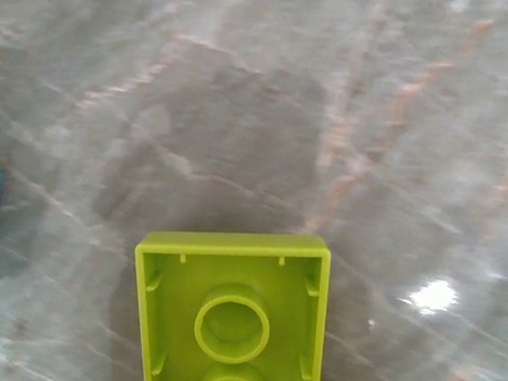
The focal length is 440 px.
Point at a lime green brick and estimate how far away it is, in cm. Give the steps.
Location: (232, 305)
Edge pixels: (144, 376), (318, 376)
Size in the image = 318 − 144 = 174 px
Actual size ≈ 3.2 cm
Distance = focal length × actual size / size in the image = 440 × 3.2 / 174 = 8.1 cm
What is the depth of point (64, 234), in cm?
8.8
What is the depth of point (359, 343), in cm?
9.4
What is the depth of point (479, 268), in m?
0.09
